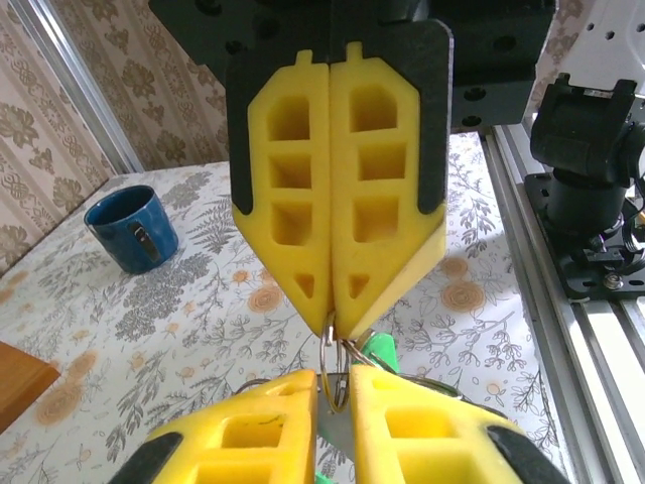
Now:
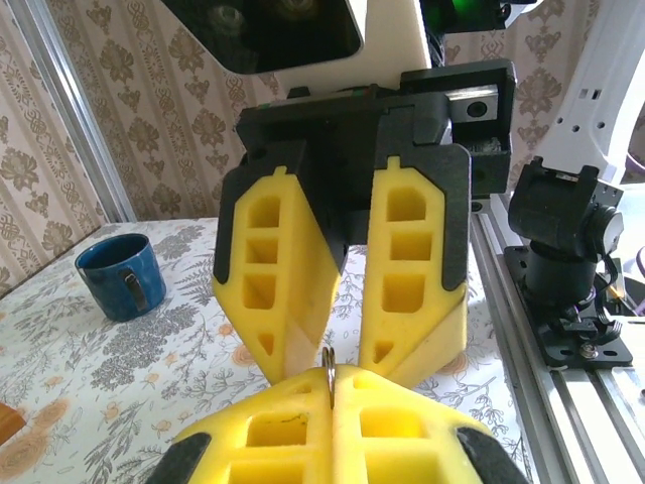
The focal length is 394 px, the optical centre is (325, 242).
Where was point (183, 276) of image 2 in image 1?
[194, 225]
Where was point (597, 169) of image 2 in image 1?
[634, 83]
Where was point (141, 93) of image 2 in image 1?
[129, 31]
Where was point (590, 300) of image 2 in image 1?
[616, 228]
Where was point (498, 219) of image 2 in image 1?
[518, 145]
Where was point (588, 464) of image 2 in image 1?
[607, 394]
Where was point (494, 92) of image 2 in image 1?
moved
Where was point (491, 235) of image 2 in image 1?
[510, 162]
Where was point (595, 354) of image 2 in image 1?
[619, 284]
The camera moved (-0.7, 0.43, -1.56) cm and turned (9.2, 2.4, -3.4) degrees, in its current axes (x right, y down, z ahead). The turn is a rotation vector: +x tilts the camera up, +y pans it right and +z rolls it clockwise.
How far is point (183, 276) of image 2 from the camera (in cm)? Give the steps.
Same point in image 1: (194, 225)
Lens distortion: small
With the camera's turn undone = (194, 225) rotated by (-9.2, -2.4, 3.4) degrees = (174, 280)
Parallax in x = 174 - 183 = -9 px, too small to triangulate
Estimated depth ≈ 58.2 cm
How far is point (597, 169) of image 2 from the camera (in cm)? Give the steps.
Same point in image 1: (634, 83)
Lens distortion: small
With the camera's turn undone = (634, 83) rotated by (-9.2, -2.4, 3.4) degrees = (602, 173)
Parallax in x = 602 - 597 = 5 px, too small to triangulate
Estimated depth ≈ 32.6 cm
